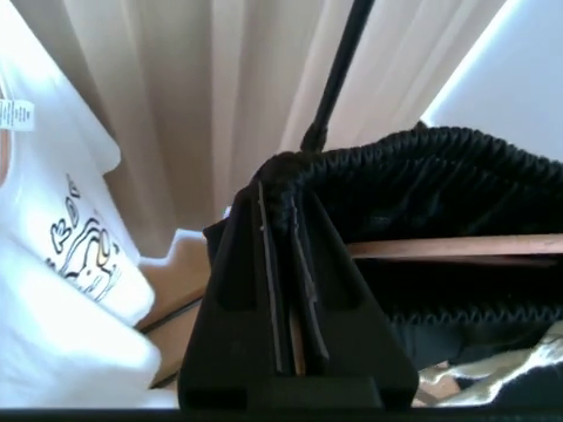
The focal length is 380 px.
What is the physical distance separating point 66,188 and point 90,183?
0.232 ft

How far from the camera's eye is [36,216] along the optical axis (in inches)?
13.48

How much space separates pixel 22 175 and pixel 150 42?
396 millimetres

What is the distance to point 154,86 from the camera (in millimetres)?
698

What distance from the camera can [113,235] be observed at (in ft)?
1.76

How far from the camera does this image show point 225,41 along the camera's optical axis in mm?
686

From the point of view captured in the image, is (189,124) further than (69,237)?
Yes

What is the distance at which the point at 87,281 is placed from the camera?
484 millimetres

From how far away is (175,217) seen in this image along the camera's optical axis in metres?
1.18

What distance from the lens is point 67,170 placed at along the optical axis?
39.9cm

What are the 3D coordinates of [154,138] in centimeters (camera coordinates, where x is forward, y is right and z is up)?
(82.8, -28.6, 16.2)

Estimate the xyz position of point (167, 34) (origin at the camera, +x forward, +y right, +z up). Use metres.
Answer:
(0.620, -0.193, 0.298)

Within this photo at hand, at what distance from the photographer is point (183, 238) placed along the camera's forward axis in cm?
134.3

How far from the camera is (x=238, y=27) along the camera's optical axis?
67.0 centimetres

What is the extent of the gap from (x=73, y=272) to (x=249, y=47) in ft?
1.69

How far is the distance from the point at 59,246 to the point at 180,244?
3.122 feet

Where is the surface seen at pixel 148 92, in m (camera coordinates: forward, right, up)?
(0.705, -0.256, 0.229)

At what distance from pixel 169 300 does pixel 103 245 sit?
775mm

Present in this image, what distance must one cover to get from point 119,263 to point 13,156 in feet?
0.99
